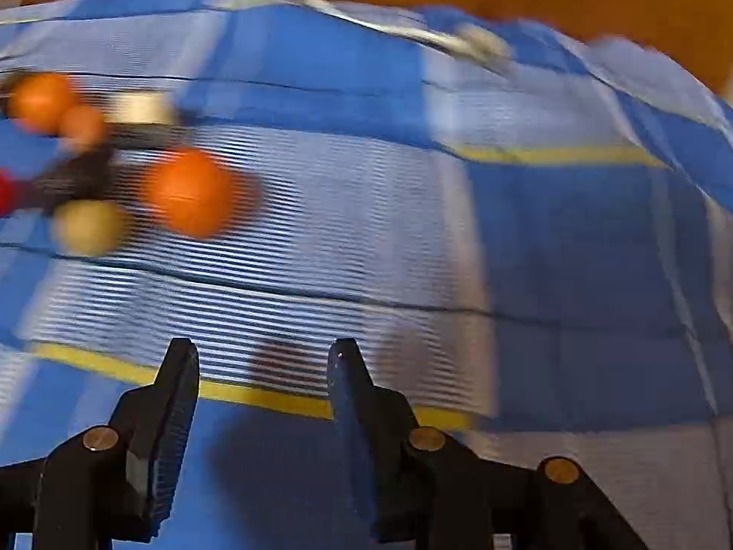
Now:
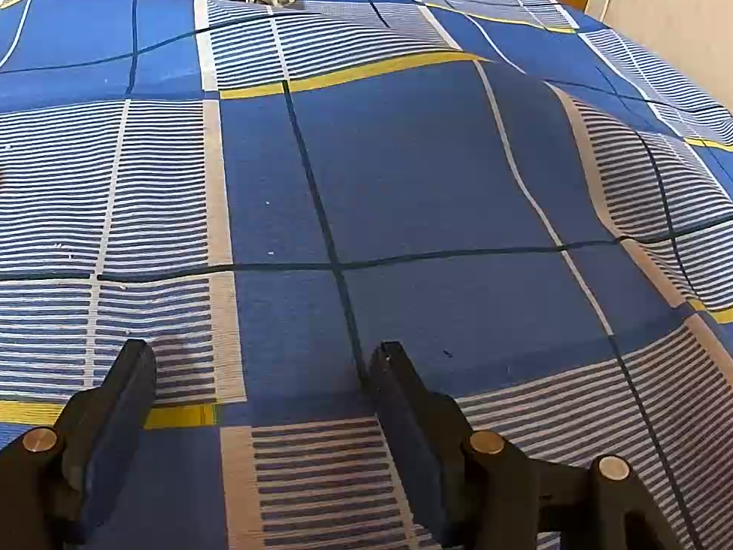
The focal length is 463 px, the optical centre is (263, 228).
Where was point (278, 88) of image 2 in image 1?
[509, 159]
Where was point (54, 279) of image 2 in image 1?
[334, 300]
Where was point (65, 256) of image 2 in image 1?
[342, 281]
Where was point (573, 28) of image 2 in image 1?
[721, 123]
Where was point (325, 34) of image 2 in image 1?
[540, 113]
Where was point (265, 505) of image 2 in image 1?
hidden
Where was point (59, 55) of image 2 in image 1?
[297, 75]
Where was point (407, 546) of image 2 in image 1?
hidden
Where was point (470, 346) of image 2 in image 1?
[626, 400]
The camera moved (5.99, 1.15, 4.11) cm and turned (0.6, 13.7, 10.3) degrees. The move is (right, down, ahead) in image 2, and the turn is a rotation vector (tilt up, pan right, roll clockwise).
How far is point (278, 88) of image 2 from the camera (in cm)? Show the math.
Match in image 1: (509, 159)
Lens distortion: too large to triangulate
Estimated depth ≈ 22.1 cm
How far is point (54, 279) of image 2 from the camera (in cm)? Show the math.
Match in image 1: (334, 300)
Lens distortion: too large to triangulate
Estimated depth ≈ 14.0 cm
